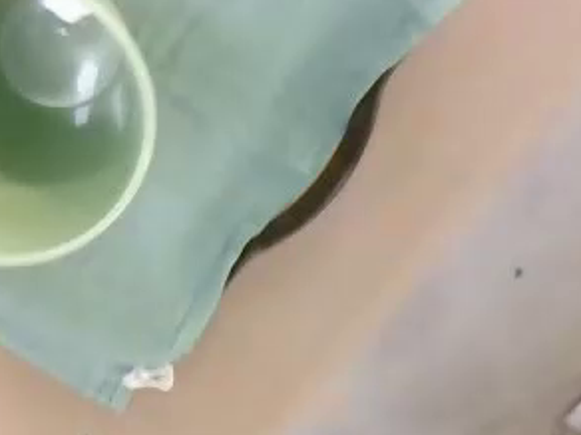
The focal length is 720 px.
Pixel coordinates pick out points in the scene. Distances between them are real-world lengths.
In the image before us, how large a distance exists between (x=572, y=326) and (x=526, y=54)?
1.387 meters

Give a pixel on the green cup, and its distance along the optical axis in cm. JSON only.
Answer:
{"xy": [6, 120], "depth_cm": 31.1}

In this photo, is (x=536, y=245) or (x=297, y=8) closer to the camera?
(x=297, y=8)

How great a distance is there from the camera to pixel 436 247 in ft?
1.415

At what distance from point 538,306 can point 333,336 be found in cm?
127.1

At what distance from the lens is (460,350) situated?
5.191 feet

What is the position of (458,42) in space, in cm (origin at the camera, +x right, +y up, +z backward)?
(9.3, 9.8, -38.5)

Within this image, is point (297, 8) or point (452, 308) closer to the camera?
point (297, 8)

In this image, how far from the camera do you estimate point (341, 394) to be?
1.560m

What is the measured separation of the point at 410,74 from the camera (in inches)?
15.24

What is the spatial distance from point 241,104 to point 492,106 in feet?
0.481

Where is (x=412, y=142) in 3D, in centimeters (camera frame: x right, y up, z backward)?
(6.9, 4.3, -40.2)

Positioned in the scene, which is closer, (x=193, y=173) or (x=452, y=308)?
(x=193, y=173)

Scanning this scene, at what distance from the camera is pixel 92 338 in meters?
0.393

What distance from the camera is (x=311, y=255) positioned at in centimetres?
41.7

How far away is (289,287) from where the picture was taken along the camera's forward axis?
422 mm

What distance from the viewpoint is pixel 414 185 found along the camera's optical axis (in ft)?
1.355

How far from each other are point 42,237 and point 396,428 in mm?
1531
